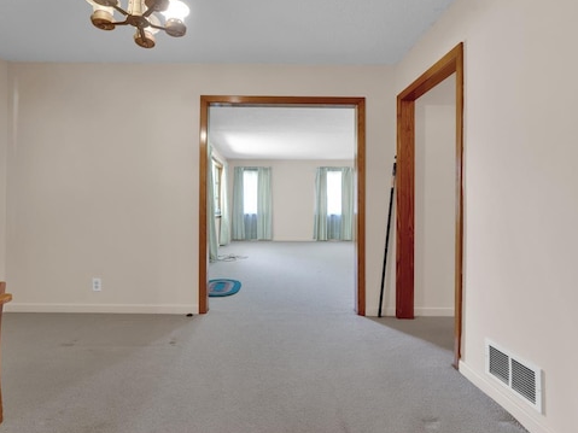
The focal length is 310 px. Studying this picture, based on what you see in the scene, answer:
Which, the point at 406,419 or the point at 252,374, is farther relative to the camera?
the point at 252,374

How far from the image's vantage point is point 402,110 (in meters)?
2.73

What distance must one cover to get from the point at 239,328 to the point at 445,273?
6.23 feet

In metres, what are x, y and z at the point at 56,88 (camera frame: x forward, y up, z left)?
(2.63, 1.18, 2.14)

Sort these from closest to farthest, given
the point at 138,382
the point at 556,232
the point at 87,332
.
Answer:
1. the point at 556,232
2. the point at 138,382
3. the point at 87,332

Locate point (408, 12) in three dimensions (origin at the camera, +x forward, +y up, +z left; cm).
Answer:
(205, 136, -79)

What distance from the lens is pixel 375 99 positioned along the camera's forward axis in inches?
111

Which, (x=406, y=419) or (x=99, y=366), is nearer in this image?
(x=406, y=419)

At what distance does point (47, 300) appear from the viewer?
2712mm

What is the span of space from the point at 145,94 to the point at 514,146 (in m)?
2.77

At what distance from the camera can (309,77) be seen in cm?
277

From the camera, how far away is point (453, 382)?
1877mm

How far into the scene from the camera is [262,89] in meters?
2.75

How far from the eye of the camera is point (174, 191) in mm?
2754

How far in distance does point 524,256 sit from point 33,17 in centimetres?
327

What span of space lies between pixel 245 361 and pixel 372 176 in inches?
72.9

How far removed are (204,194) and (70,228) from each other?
128cm

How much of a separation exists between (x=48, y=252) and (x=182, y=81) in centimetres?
200

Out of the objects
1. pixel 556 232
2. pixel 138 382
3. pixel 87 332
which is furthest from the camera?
pixel 87 332

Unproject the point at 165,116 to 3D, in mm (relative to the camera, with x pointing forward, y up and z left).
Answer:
(2714, 925, 1139)

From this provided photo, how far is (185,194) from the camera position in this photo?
2757 millimetres

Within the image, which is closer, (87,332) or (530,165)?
(530,165)

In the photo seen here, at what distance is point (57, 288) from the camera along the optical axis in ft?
8.91
